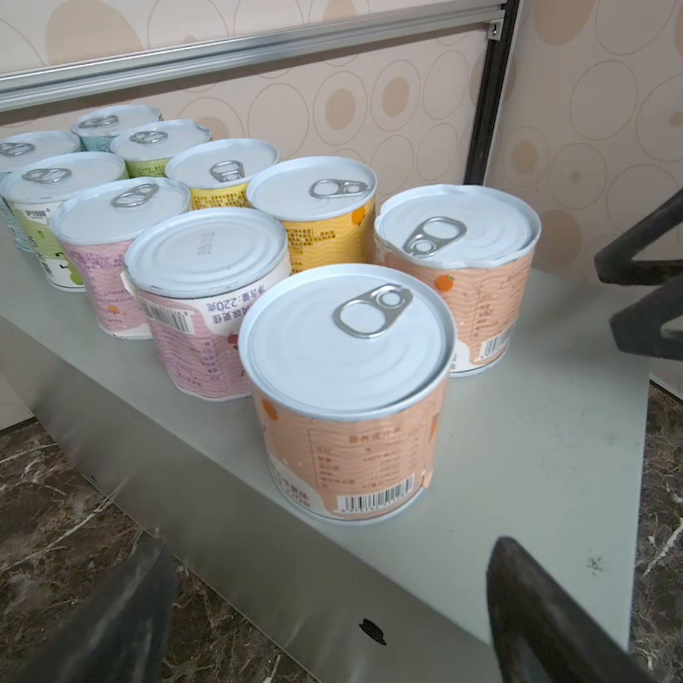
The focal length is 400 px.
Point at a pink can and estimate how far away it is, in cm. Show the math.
Location: (207, 261)
Edge pixels: (170, 376), (225, 207)
Size in the image = √((225 - 170)² + (376 - 207)²) = 178 px
Physical size ≈ 8.6 cm
Depth = focal length · physical size / size in the image = 400 · 8.6 / 178 = 19.3 cm
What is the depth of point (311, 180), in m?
0.24
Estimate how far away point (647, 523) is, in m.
0.49
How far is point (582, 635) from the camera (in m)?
0.07
